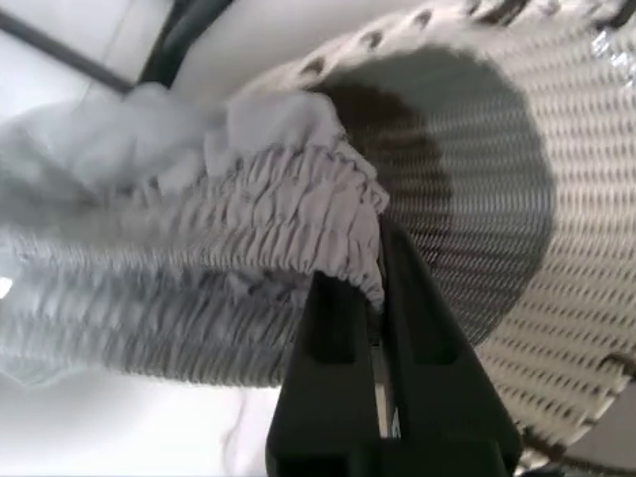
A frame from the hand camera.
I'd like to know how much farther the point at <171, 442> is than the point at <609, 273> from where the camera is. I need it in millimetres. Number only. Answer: 168
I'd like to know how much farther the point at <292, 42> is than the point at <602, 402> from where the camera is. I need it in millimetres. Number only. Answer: 336
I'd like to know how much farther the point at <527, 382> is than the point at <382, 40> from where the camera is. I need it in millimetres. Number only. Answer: 171
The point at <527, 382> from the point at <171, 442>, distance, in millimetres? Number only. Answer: 502
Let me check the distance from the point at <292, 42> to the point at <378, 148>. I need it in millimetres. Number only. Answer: 209
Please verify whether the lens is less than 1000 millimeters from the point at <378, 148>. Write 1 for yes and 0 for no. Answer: 1
